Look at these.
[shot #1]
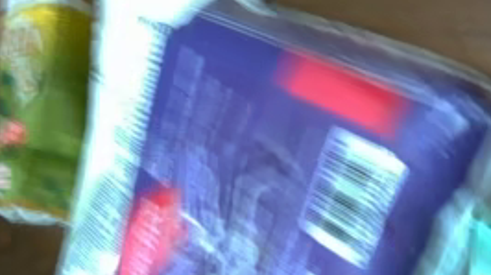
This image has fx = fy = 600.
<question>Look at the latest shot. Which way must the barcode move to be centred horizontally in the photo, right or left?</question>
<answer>Left</answer>
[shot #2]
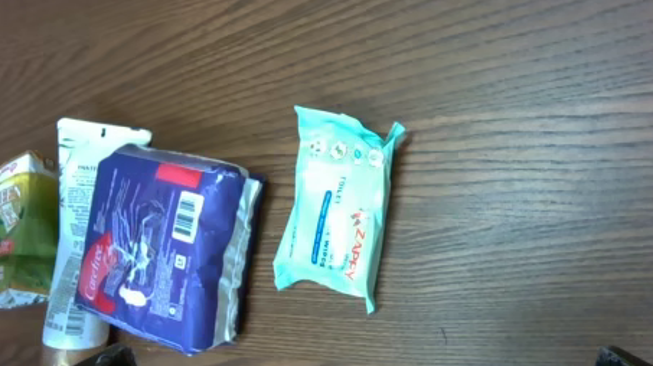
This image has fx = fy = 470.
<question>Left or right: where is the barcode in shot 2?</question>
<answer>Left</answer>
